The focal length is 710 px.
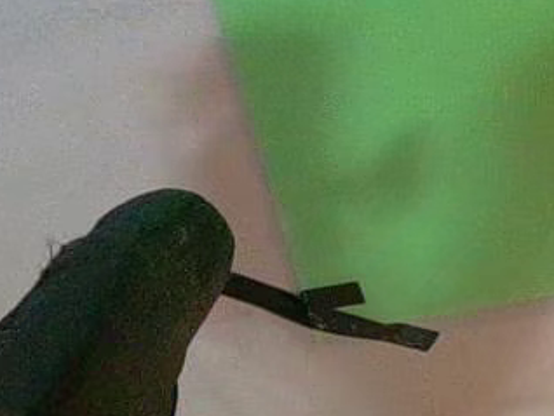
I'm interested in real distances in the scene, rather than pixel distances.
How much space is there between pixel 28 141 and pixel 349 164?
131 millimetres

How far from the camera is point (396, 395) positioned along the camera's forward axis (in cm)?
39.7

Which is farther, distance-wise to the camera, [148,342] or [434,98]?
[434,98]

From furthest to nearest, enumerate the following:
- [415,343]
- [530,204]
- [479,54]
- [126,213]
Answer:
[415,343] > [530,204] > [479,54] > [126,213]

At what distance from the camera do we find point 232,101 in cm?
28.6

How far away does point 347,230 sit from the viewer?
1.064 feet

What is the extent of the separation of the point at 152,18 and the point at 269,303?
0.499 ft

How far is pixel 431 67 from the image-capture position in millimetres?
274

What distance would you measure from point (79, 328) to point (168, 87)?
0.221 meters

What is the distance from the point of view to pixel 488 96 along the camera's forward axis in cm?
28.1

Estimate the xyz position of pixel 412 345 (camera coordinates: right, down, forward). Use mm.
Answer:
(72, 73, 373)

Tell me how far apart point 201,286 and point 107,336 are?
2.3 centimetres

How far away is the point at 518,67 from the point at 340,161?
0.084 metres

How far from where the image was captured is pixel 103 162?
305 millimetres

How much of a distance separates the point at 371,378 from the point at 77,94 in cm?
21.5

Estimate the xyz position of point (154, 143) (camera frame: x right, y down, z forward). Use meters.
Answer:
(-0.050, -0.027, 0.299)

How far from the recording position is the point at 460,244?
1.079ft

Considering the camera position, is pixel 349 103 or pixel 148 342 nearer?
pixel 148 342

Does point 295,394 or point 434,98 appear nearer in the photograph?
point 434,98

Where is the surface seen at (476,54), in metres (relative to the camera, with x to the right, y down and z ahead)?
(0.079, -0.061, 0.270)

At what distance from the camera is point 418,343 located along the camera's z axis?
0.372m

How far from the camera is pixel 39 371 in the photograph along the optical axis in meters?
0.066

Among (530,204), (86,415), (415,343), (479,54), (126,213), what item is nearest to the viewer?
(86,415)
